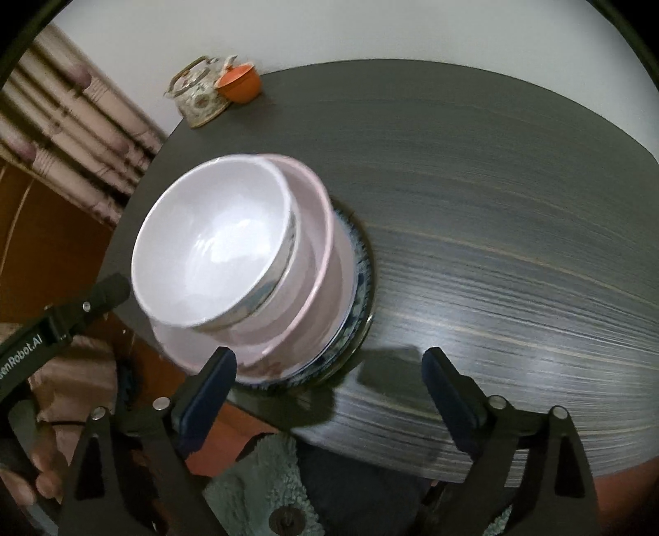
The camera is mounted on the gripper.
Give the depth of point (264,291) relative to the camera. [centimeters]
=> 12.6 cm from the camera.
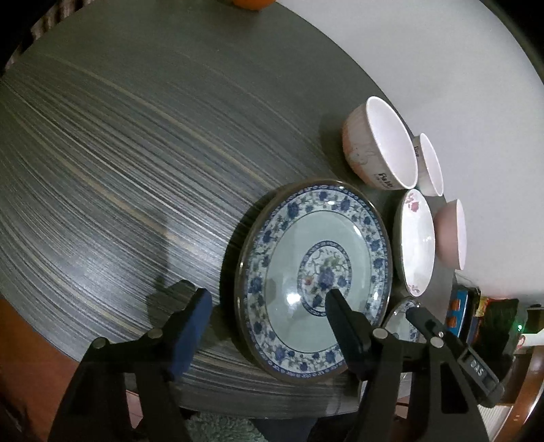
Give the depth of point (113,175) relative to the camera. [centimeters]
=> 12.7 cm from the camera.
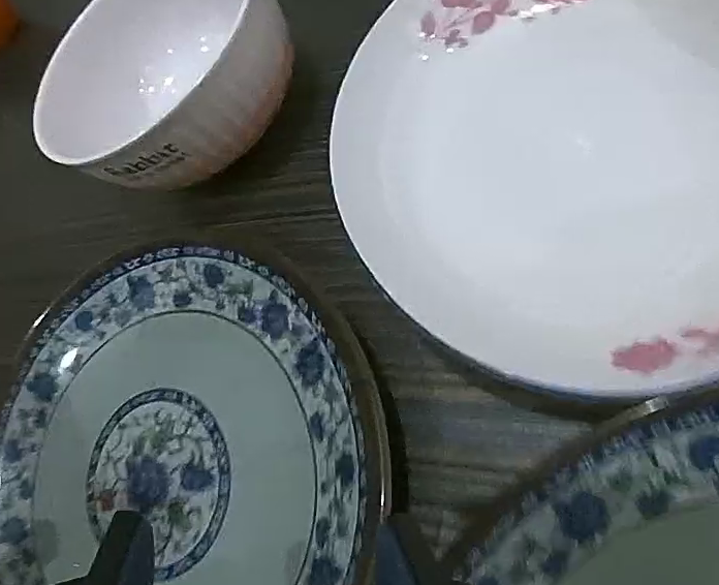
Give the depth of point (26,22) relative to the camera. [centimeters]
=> 43.5 cm from the camera.
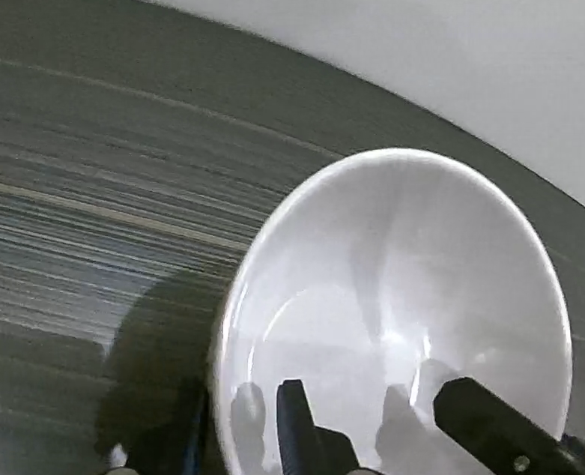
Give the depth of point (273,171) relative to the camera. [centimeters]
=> 23.8 cm from the camera.
